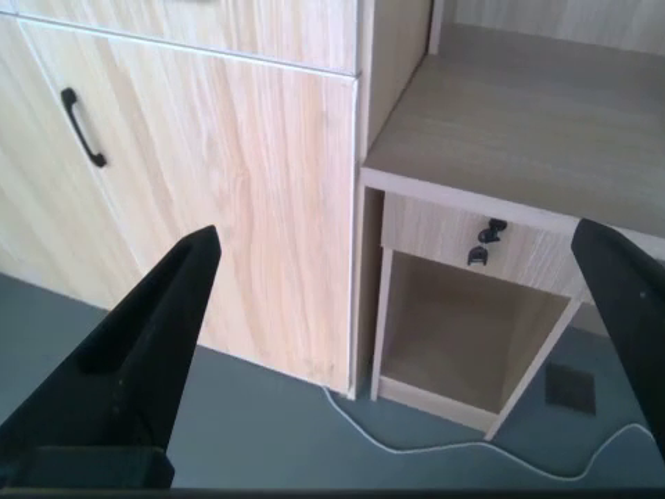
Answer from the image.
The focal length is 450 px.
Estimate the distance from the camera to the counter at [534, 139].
59.2 cm
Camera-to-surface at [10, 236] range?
108.2 cm
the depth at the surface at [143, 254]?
90.3 cm
